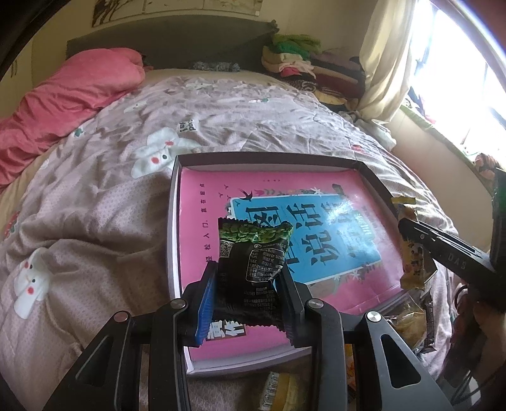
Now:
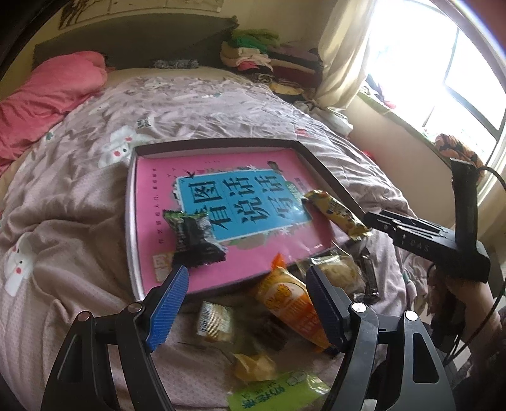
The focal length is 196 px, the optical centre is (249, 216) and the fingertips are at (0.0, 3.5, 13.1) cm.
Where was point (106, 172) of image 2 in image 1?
[141, 184]
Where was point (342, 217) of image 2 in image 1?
[411, 255]
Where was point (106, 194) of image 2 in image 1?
[140, 214]
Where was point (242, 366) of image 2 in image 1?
out of view
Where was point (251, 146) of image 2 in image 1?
[313, 164]
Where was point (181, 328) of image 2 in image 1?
[236, 397]
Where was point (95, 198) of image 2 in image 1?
[126, 220]
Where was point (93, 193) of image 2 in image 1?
[123, 211]
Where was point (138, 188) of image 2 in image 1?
[183, 209]
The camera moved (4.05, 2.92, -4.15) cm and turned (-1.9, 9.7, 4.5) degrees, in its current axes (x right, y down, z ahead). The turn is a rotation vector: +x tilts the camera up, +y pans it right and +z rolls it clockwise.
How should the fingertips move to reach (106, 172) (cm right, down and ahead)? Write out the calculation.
In image 1: (141, 184)
Lens distortion: too large to triangulate
Depth ≈ 21.1 cm
Right of the camera ≈ -19.6 cm
Down from the camera ≈ -6.1 cm
Offset = (right, down, depth) − fingertips = (-19.6, -6.1, 21.1) − (0.0, 3.5, 13.1) = (-19.6, -9.6, 8.0) cm
Between the fingers? no
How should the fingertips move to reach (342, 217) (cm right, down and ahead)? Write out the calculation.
In image 1: (411, 255)
Lens distortion: too large to triangulate
Depth ≈ 23.3 cm
Right of the camera ≈ 12.2 cm
Down from the camera ≈ 0.1 cm
Offset = (right, down, depth) − fingertips = (12.2, 0.1, 23.3) − (0.0, 3.5, 13.1) = (12.2, -3.4, 10.2) cm
Between the fingers? no
